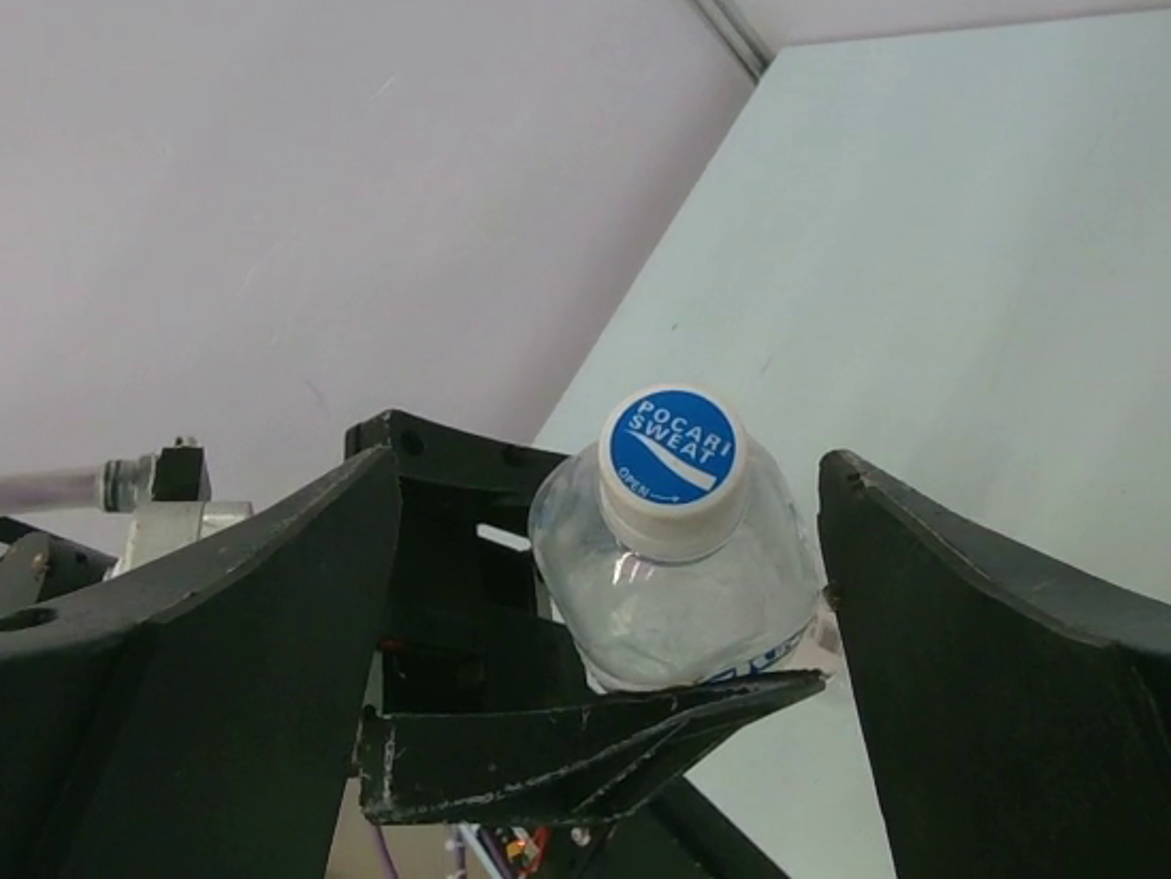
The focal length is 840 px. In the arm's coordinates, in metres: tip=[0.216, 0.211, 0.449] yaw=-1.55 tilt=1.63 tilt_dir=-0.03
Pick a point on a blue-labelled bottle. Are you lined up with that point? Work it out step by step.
Blue-labelled bottle: at (672, 549)
Where the gripper would land, going straight down: (640, 491)
Gap right in the picture: about -0.007 m, after correcting for the viewing angle (in raw pixels, the point is right of the landing spot)
Gap up in the picture: about -0.001 m
Picture right, in the arm's axes = (cos(yaw), sin(yaw)) = (cos(-1.55), sin(-1.55)) = (0.021, -1.000)
Picture up, in the arm's axes = (-sin(yaw), cos(yaw)) = (1.000, 0.021)
Move = gap right * picture right + gap up * picture up = -0.007 * (0.021, -1.000) + (-0.001) * (1.000, 0.021) = (-0.001, 0.007) m
New position = tip + move = (0.216, 0.211) + (-0.001, 0.007) = (0.215, 0.218) m
Length of the move = sqrt((-0.001)^2 + 0.007^2) = 0.007 m
Lined up (within 0.02 m)? 0.007 < 0.02, so yes
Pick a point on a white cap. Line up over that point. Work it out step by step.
White cap: at (672, 446)
Where the gripper would land, going straight down: (640, 491)
Gap right in the picture: about 0.007 m
Gap up in the picture: about 0.008 m
Picture right, in the arm's axes = (cos(yaw), sin(yaw)) = (cos(-1.55), sin(-1.55)) = (0.021, -1.000)
Picture up, in the arm's axes = (-sin(yaw), cos(yaw)) = (1.000, 0.021)
Move = gap right * picture right + gap up * picture up = 0.007 * (0.021, -1.000) + 0.008 * (1.000, 0.021) = (0.008, -0.007) m
New position = tip + move = (0.216, 0.211) + (0.008, -0.007) = (0.224, 0.204) m
Length of the move = sqrt(0.008^2 + (-0.007)^2) = 0.011 m
Lined up before moving (within 0.02 m)? 0.011 < 0.02, so yes
